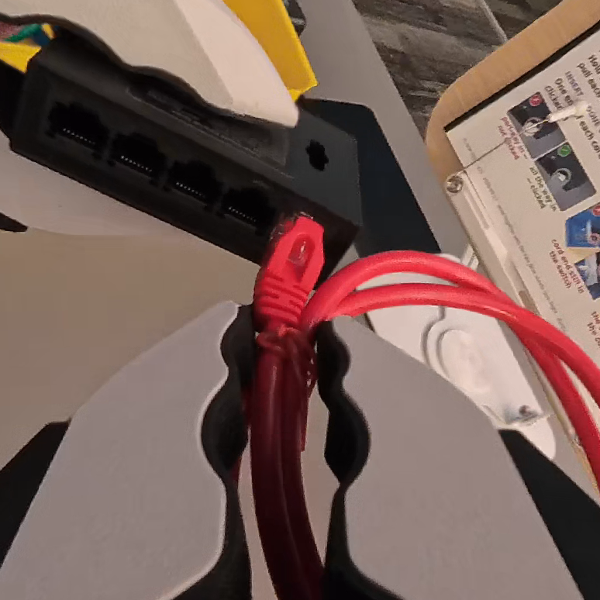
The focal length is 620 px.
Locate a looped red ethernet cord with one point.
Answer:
(280, 456)

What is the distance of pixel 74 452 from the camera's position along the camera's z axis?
88 millimetres

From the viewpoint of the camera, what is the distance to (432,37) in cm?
268.4

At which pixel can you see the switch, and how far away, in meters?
[195, 158], 0.153 meters

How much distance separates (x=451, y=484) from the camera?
8.3 centimetres

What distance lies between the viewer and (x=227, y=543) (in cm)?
7.4
